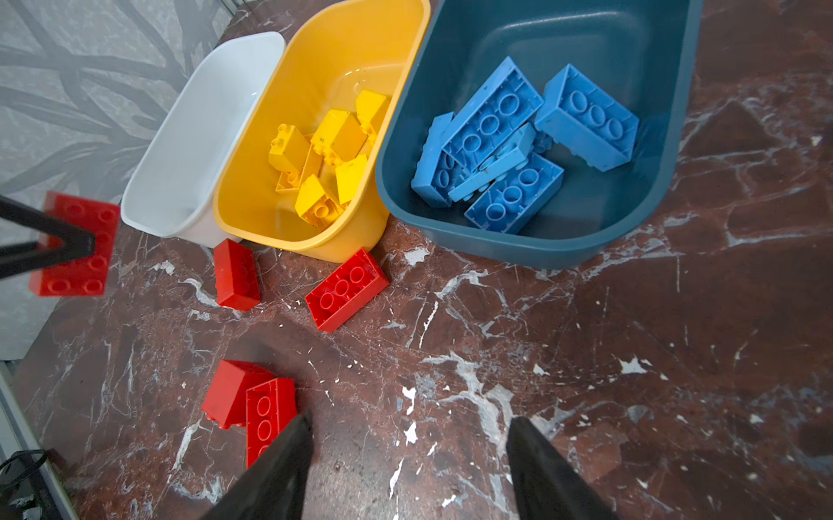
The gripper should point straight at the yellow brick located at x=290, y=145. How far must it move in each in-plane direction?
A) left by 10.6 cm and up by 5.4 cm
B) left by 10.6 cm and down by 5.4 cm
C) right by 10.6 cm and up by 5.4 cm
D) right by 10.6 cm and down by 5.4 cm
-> A
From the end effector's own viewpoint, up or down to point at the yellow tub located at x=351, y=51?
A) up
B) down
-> A
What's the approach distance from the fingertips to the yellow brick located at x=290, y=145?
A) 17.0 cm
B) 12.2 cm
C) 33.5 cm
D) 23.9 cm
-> D
